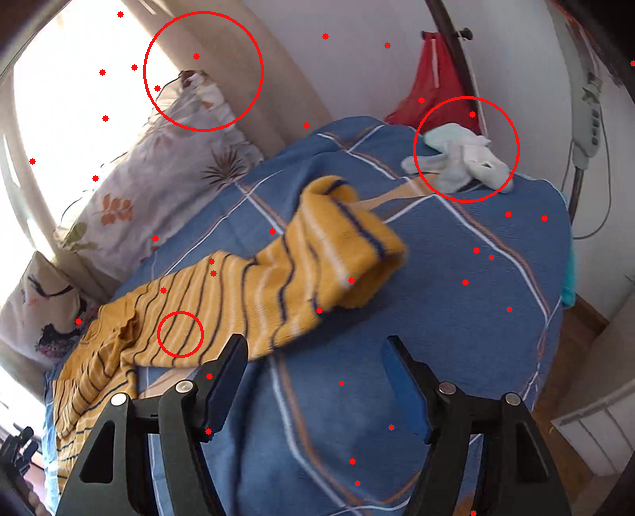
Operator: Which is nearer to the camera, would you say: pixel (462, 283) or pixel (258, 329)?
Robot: Pixel (462, 283).
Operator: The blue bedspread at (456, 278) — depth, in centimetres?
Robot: 14.4 centimetres.
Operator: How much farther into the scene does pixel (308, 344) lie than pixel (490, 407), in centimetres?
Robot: 9.9 centimetres.
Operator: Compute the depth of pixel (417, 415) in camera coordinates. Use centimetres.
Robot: 6.6 centimetres.
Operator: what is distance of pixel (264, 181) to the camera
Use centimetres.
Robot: 35.1 centimetres.
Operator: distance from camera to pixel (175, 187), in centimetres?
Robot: 39.2 centimetres.
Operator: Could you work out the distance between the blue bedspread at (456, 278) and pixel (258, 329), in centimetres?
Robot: 14.4 centimetres.
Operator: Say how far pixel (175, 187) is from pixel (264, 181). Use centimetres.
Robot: 19.4 centimetres.
